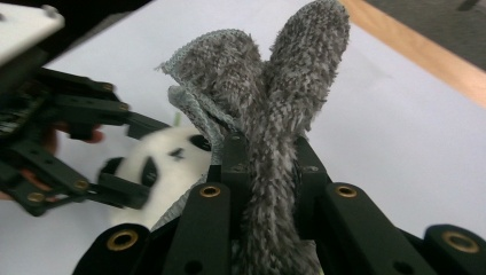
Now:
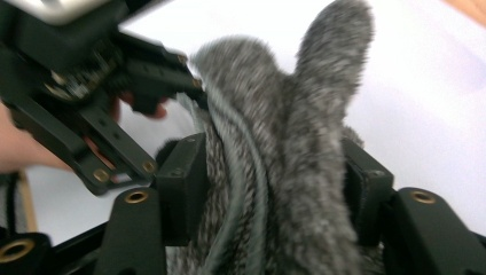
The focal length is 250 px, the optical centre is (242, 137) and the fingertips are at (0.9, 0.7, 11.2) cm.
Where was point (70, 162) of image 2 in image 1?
[7, 190]
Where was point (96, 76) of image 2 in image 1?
[25, 111]
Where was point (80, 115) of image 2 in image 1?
[12, 148]
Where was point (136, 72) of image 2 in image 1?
[65, 103]
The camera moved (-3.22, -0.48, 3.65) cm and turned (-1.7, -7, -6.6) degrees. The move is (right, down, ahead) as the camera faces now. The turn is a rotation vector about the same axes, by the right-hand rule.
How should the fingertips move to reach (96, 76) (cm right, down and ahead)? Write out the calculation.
Match in image 1: (25, 111)
Lens distortion: small, but the parallax is too slight for a reliable depth
Depth by eye ≈ 14.1 cm
Right of the camera = (x - centre x) · depth / focal length = (96 - 242) · 14.1 / 250 = -8.2 cm
Down from the camera = (y - centre y) · depth / focal length = (76 - 137) · 14.1 / 250 = -3.4 cm
From the fingertips = (right, down, depth) - fingertips = (-8.2, -3.4, 14.1) - (0.9, 0.7, 11.2) = (-9.1, -4.1, 2.9) cm
Between the fingers? no
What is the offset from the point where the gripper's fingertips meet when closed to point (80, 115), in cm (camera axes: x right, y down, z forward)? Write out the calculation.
Match in image 1: (12, 148)
Lens distortion: small, but the parallax is too slight for a reliable depth
Depth by eye ≈ 13.0 cm
Right of the camera = (x - centre x) · depth / focal length = (80 - 242) · 13.0 / 250 = -8.4 cm
Down from the camera = (y - centre y) · depth / focal length = (115 - 137) · 13.0 / 250 = -1.1 cm
From the fingertips = (right, down, depth) - fingertips = (-8.4, -1.1, 13.0) - (0.9, 0.7, 11.2) = (-9.3, -1.8, 1.8) cm
Between the fingers? no
